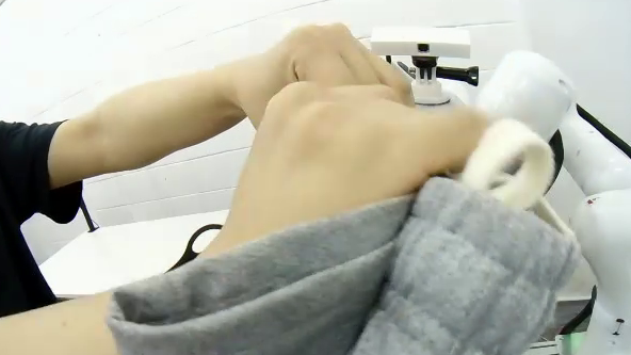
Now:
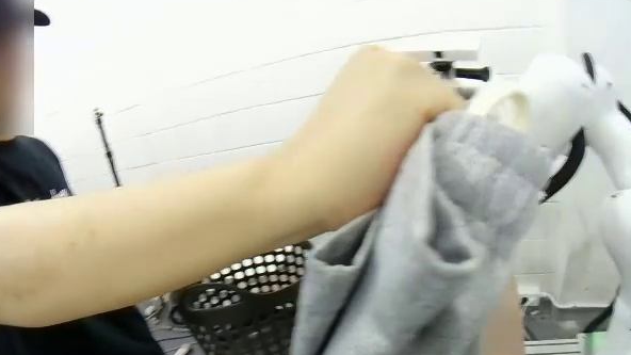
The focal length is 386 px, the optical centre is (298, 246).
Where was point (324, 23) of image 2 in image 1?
[284, 29]
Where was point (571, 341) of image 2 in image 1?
[549, 344]
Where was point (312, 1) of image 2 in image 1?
[272, 6]
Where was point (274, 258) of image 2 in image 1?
hidden
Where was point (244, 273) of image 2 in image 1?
hidden
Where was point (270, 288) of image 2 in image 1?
hidden
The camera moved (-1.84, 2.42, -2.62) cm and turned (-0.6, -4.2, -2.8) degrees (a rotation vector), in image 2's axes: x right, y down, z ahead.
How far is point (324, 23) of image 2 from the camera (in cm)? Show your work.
Match in image 1: (284, 29)
Lens distortion: too large to triangulate
Depth by eye ≈ 147.4 cm
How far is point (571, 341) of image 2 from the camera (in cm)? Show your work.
Match in image 1: (549, 344)
Lens distortion: too large to triangulate
Depth by eye ≈ 68.9 cm
